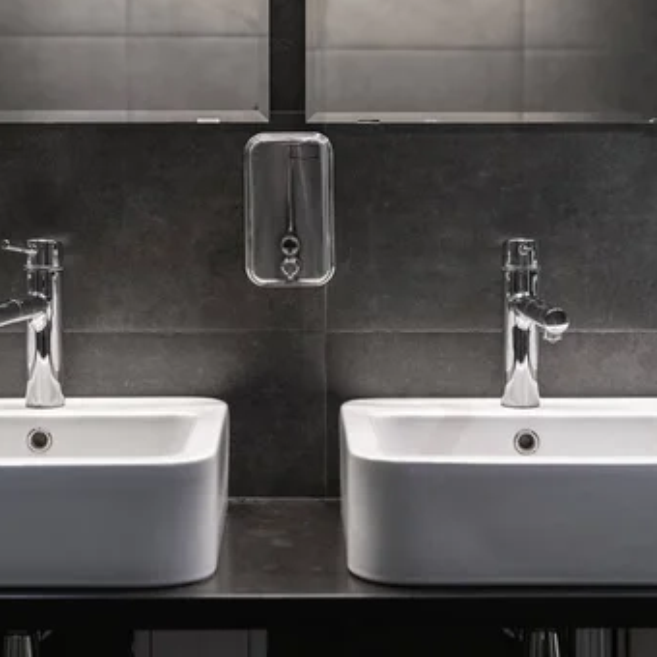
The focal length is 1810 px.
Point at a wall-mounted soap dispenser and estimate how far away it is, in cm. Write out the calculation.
Pixel: (288, 209)
Edge pixels: (288, 134), (290, 286)
Span in the image = sqrt((290 - 288)^2 + (286 - 134)^2) = 152 px
Physical span ≈ 20.1 cm
Depth = focal length * physical span / span in the image = 1810 * 20.1 / 152 = 239.3 cm
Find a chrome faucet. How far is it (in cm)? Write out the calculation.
Pixel: (33, 315)
Edge pixels: (28, 242), (33, 406)
Span in the image = sqrt((33 - 28)^2 + (406 - 242)^2) = 164 px
Physical span ≈ 21.5 cm
Depth = focal length * physical span / span in the image = 1810 * 21.5 / 164 = 237.3 cm
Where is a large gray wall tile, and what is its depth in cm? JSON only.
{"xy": [567, 199], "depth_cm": 242.5}
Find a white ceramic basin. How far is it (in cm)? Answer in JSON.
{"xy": [6, 495], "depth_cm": 201.1}
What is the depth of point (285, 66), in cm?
241.8
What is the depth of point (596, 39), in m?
2.390
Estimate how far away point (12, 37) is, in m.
2.390
